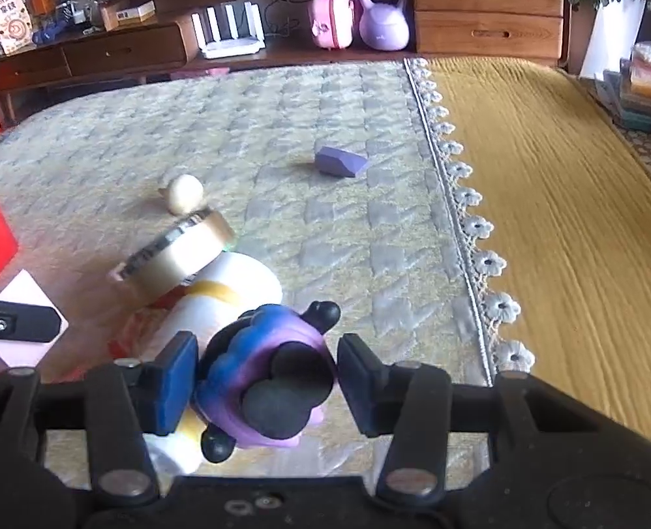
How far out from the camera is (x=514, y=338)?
236 millimetres

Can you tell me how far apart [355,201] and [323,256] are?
0.061 metres

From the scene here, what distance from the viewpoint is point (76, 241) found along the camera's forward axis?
33.6cm

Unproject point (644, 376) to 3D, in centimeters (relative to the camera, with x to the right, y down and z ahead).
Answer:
(16.5, 5.9, 20.6)

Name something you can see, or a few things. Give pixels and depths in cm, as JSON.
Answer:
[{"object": "card", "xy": [22, 293], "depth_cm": 19.9}]

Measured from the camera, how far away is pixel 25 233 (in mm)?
355

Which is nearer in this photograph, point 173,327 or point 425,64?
point 173,327

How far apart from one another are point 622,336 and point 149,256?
0.250m

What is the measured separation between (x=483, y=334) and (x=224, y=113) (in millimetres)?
360

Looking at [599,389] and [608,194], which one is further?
[608,194]

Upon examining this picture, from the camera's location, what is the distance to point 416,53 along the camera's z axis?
147.2 cm

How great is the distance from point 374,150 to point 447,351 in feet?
0.683

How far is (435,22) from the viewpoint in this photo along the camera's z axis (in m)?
1.390

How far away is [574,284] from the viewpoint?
25.9 centimetres

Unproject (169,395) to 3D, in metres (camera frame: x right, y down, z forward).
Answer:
(-0.033, 0.029, 0.100)

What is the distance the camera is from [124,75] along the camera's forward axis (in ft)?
5.660

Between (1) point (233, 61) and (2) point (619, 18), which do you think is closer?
(2) point (619, 18)

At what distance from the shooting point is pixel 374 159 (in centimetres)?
38.0
